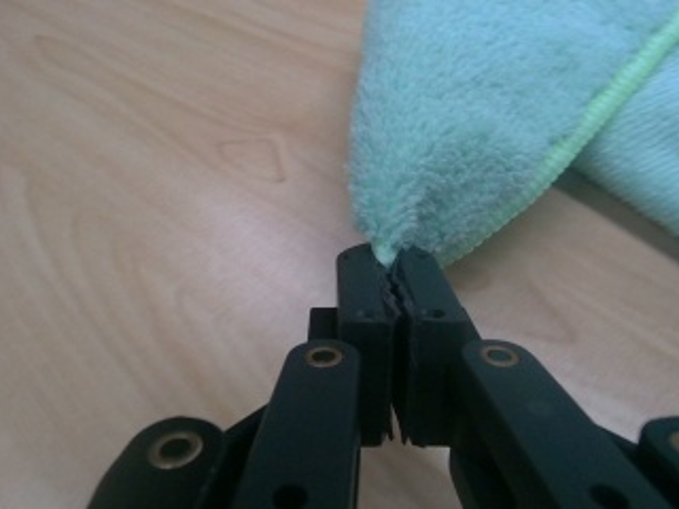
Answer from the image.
Q1. Which is nearer to the camera, would you say: the point at (3, 291) or the cloth at (486, 128)?
A1. cloth at (486, 128)

Q2. Checking: how far is the point at (5, 274) from my camera right now in inches? Roughly is fine.
A2. 6

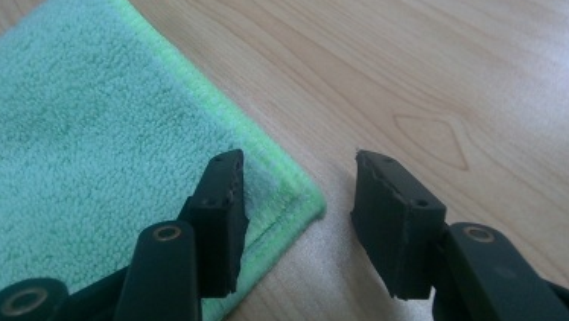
Q3. Checking: how far is the towel at (64, 128) from my camera right now in inches? Roughly is fine.
A3. 4

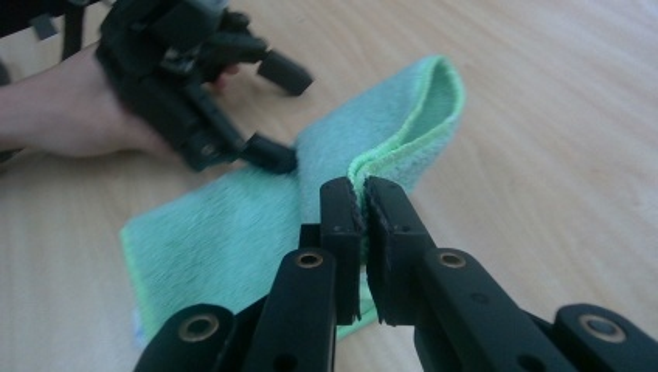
Q4. Checking: how far is the towel at (235, 225) from my camera right now in inches? Roughly is fine.
A4. 9

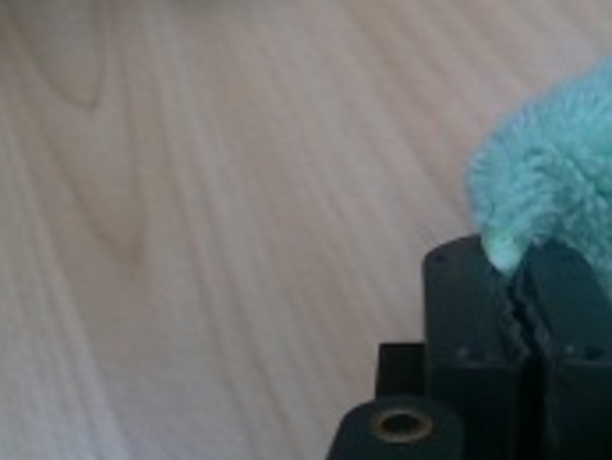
Q5. Checking: how far is the point at (298, 189) from my camera right now in inches? Roughly is fine.
A5. 6

